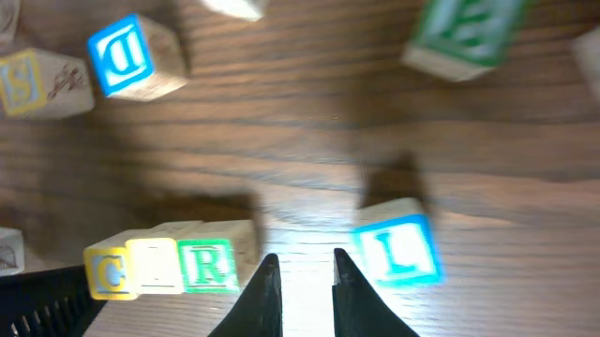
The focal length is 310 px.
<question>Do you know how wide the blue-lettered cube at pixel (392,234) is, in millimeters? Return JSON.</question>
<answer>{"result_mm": 29}</answer>
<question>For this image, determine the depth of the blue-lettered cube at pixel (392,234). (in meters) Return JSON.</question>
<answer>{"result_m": 0.126}</answer>
